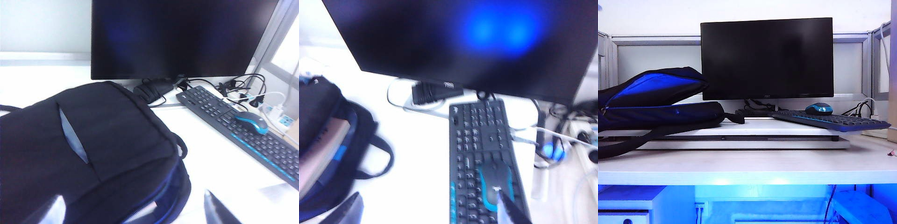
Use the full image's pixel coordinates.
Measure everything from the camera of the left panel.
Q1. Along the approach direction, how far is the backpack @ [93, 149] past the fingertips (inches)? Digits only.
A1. 7.5

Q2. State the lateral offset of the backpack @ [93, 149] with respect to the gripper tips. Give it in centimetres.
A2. left: 8.4

